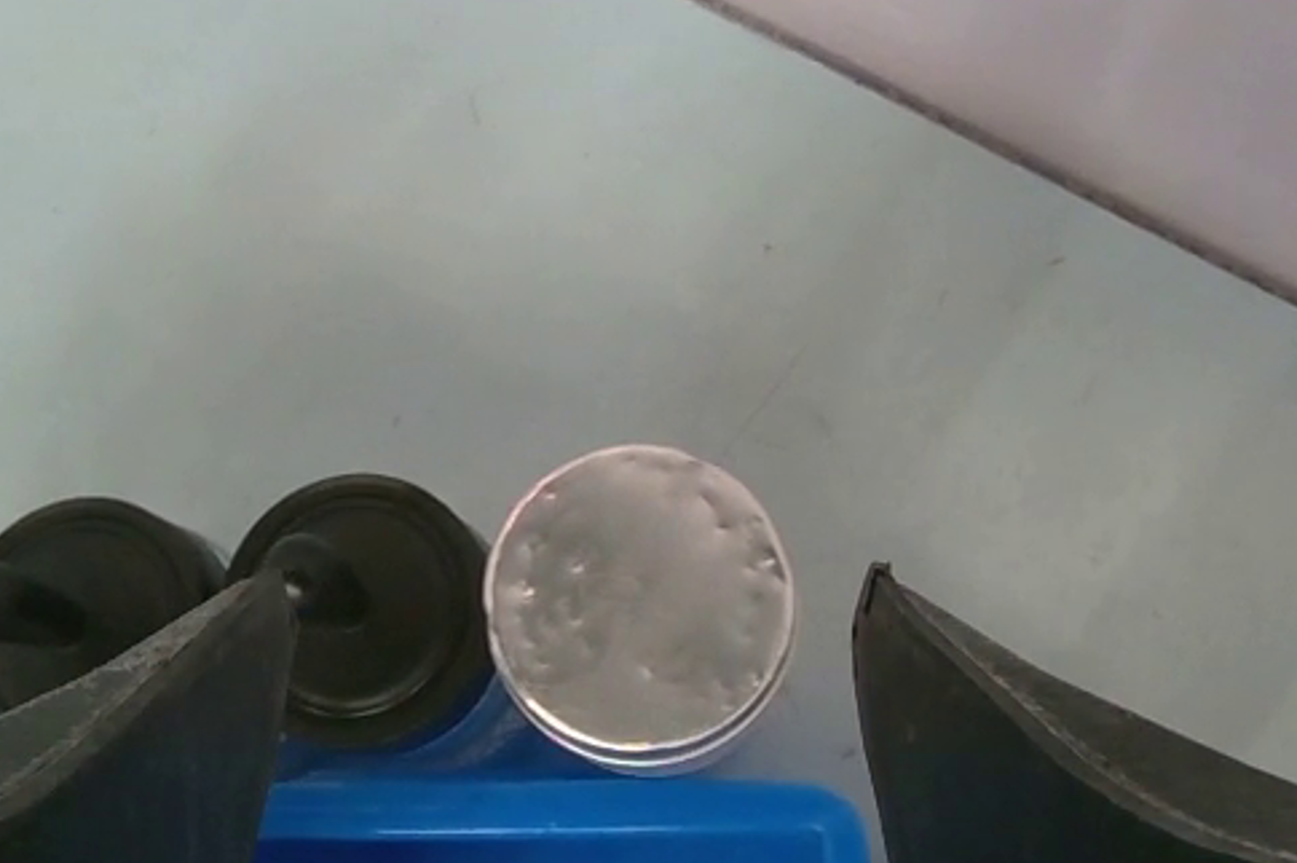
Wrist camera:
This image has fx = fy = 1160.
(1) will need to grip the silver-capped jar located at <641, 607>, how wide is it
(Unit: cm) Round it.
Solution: 6
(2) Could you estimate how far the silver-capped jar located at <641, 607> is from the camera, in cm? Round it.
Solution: 21
